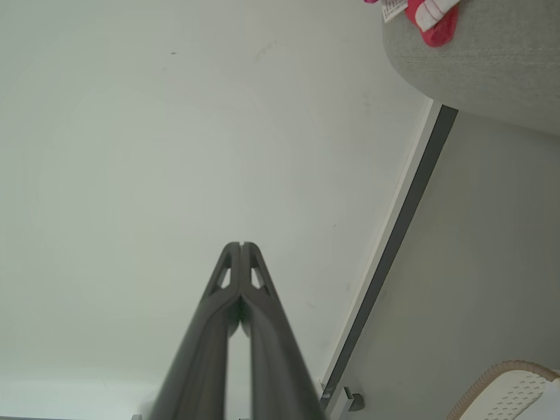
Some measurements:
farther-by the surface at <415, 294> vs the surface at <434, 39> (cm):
48.6
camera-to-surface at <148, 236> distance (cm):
65.9
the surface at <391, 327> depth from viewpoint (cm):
79.7
